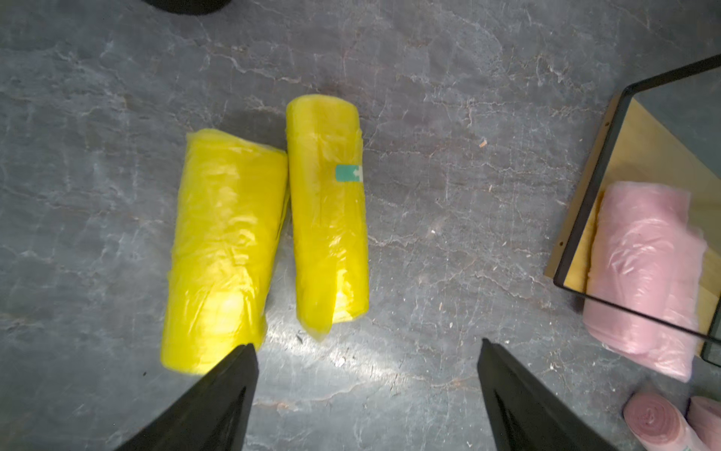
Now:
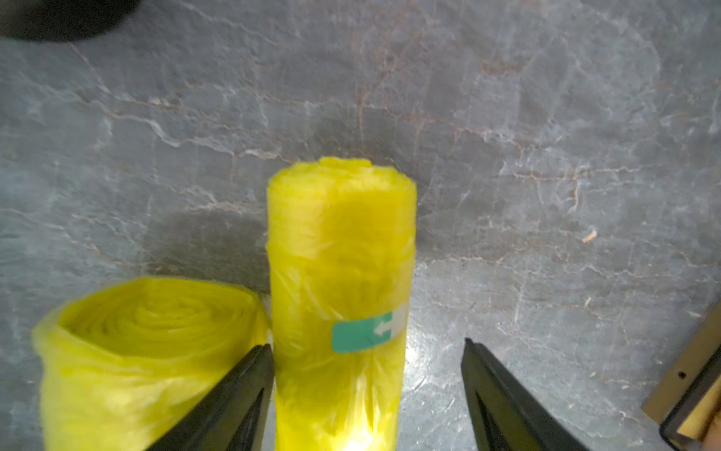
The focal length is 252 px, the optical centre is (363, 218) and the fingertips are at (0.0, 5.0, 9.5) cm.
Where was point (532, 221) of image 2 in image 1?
[447, 131]
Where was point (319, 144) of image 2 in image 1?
[321, 76]
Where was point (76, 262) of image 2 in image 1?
[179, 137]
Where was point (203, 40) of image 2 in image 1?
[262, 19]
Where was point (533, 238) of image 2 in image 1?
[449, 142]
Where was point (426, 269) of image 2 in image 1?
[387, 157]
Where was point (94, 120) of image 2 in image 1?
[201, 55]
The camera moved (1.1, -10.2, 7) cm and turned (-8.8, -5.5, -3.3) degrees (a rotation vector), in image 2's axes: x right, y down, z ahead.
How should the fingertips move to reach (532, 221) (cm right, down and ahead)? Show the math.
Same point in image 1: (447, 131)
Lens distortion: small
Without the rotation = (447, 131) rotated by (8.8, 5.5, 3.3) degrees = (489, 87)
Disparity in y = 87 - 221 = -134 px
Pixels from centre = 87 - 218 = -131 px
Depth = (focal length * move down - pixels from centre * move ahead) / disparity = (252 * (-10.2) - (-131) * 7) / (-134) = (-2570.4 - (-917)) / (-134) = -1653.4 / (-134) = 12.3 cm
Right of the camera = (x - centre x) * depth / focal length = (532 - 363) * 12.3 / 252 = 8.2 cm
Down from the camera = (y - centre y) * depth / focal length = (221 - 218) * 12.3 / 252 = 0.1 cm
Offset = (right, down, depth) - fingertips = (8.2, 0.1, 12.3) - (0.0, 5.0, 9.5) = (8.2, -4.9, 2.8) cm
Would closing now pinch that exact spot? no
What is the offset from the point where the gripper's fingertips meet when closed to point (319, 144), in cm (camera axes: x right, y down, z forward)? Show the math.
Same point in image 1: (321, 76)
Lens distortion: small, but non-square pixels can throw off triangulation
Depth ≈ 10.7 cm
Right of the camera = (x - centre x) * depth / focal length = (319 - 363) * 10.7 / 252 = -1.9 cm
Down from the camera = (y - centre y) * depth / focal length = (144 - 218) * 10.7 / 252 = -3.1 cm
Offset = (right, down, depth) - fingertips = (-1.9, -3.1, 10.7) - (0.0, 5.0, 9.5) = (-1.9, -8.1, 1.2) cm
Would closing now pinch that exact spot? no
